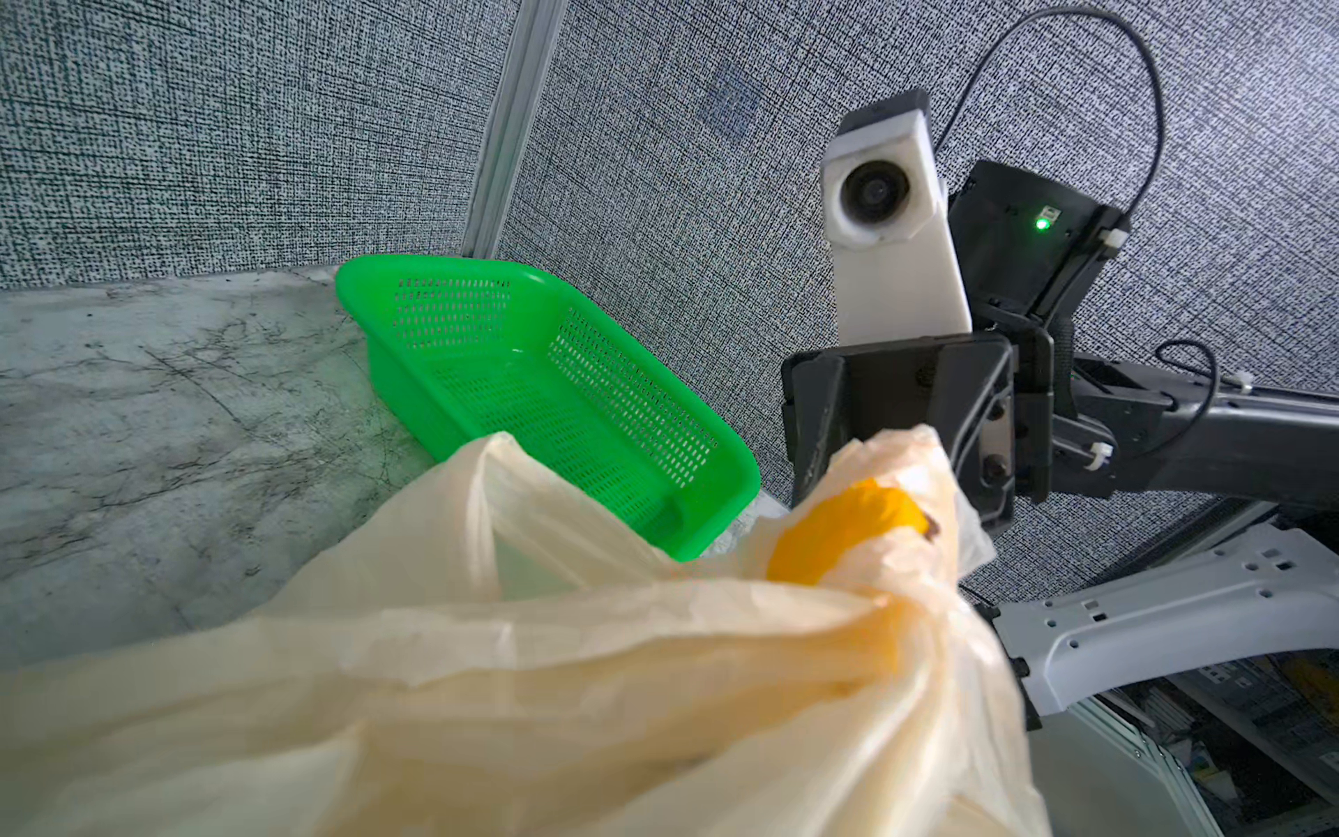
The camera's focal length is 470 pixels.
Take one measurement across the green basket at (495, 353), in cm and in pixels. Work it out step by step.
True size ≈ 37.9 cm
Edges: (342, 303), (758, 478)
Size in the image = √((758 − 342)² + (478 − 303)²) = 451 px
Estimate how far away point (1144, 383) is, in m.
0.263
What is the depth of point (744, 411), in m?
0.706
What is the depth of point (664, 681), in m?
0.084
